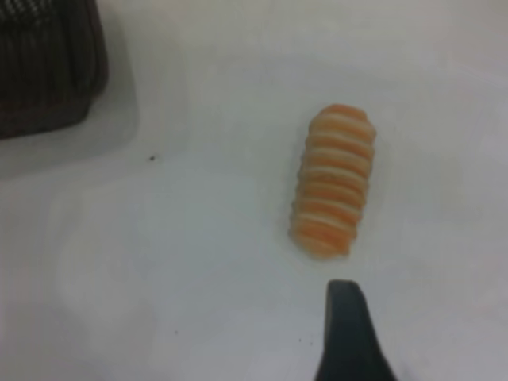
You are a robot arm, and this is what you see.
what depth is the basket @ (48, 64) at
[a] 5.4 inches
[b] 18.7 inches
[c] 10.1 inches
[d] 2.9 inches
[b]

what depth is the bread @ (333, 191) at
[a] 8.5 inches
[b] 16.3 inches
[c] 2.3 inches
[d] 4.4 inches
[b]

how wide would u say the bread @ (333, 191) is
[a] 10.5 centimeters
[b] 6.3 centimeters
[b]

